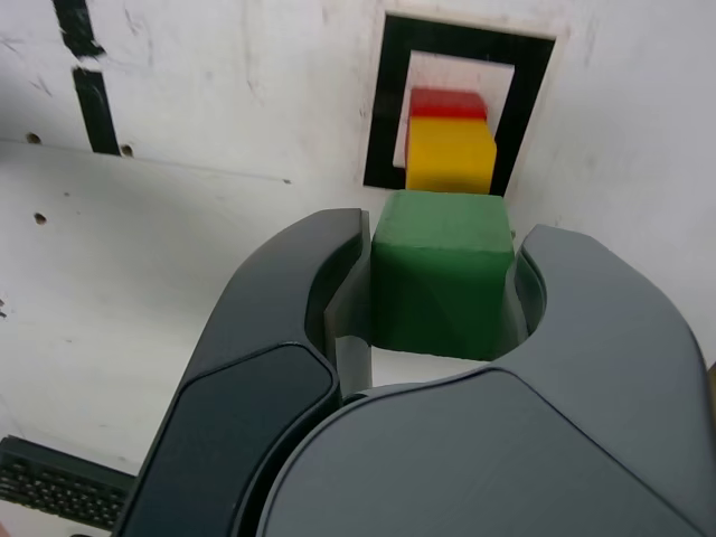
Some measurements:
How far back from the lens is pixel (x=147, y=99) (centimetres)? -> 27.6
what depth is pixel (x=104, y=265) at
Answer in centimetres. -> 35.6
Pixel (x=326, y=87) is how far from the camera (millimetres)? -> 266
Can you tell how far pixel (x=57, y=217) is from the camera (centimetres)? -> 33.2
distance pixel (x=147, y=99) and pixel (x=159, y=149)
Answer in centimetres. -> 3.3
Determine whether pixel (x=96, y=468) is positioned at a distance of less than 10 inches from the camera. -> no
